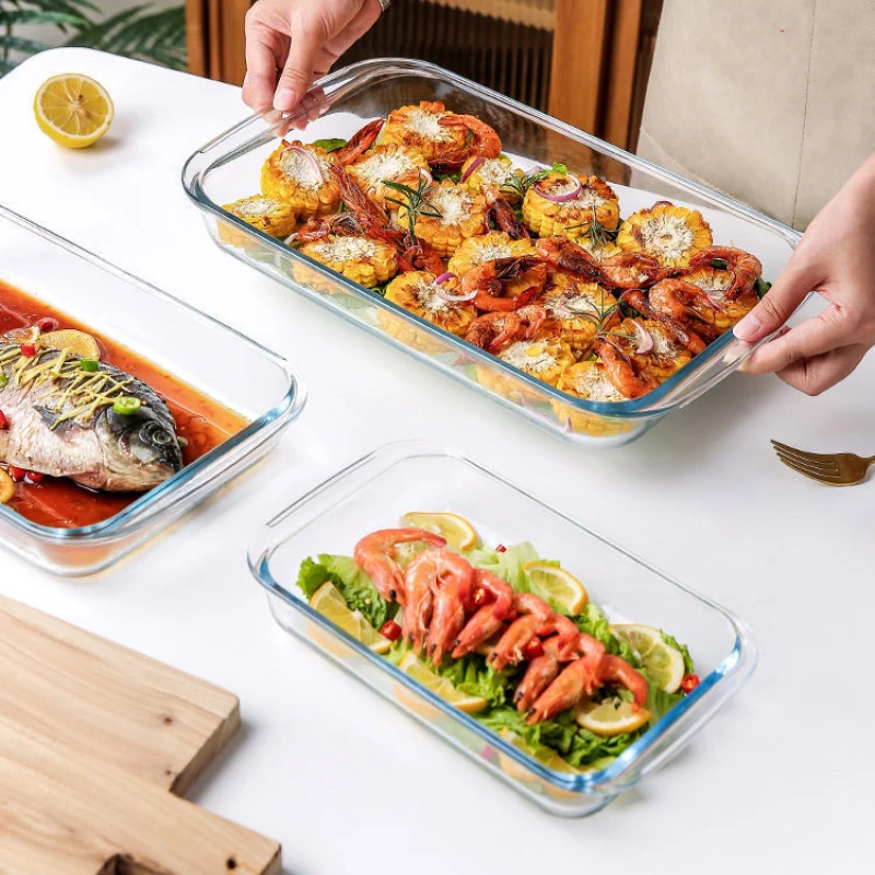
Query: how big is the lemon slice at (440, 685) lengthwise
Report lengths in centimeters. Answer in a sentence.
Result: Based on the photo, the length of the lemon slice at (440, 685) is estimated at 4.7 cm.
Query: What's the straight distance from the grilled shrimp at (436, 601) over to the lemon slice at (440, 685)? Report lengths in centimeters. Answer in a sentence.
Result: distance from the grilled shrimp at (436, 601) to the lemon slice at (440, 685) is roughly 4.4 cm
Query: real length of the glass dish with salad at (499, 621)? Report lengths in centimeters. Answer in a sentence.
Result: A ruler laid along the glass dish with salad at (499, 621) would read about 24.0 cm.
